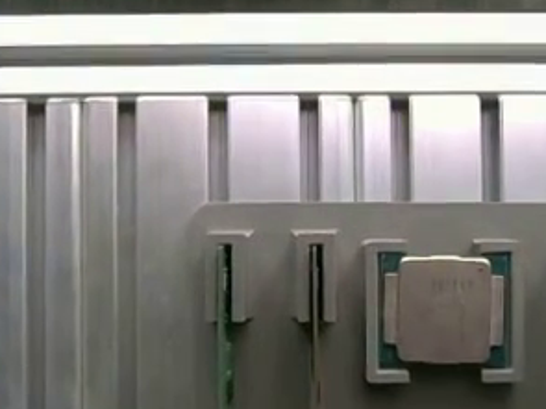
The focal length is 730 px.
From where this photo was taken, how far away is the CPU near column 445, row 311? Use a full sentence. The estimated depth of the CPU near column 445, row 311 from the camera is 29.2 centimetres.
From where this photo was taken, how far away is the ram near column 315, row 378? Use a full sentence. The estimated depth of the ram near column 315, row 378 from the camera is 29.3 centimetres.
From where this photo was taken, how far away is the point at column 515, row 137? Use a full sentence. The estimated depth of the point at column 515, row 137 from the camera is 32.1 centimetres.
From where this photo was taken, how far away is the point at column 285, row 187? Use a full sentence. The estimated depth of the point at column 285, row 187 from the camera is 31.9 centimetres.
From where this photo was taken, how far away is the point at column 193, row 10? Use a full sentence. The estimated depth of the point at column 193, row 10 from the camera is 119.1 centimetres.
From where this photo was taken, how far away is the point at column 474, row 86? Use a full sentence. The estimated depth of the point at column 474, row 86 from the camera is 32.4 centimetres.
